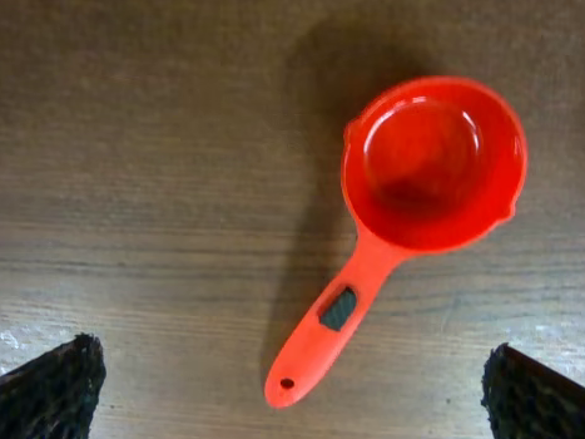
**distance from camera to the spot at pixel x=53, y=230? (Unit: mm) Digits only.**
171

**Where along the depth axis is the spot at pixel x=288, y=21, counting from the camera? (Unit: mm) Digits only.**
150

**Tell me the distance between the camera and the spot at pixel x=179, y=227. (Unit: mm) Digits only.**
168

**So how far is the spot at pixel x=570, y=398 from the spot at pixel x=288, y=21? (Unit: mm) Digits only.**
141

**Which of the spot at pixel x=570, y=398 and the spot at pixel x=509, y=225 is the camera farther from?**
spot at pixel x=509, y=225

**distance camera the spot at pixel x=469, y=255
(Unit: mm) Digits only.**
167

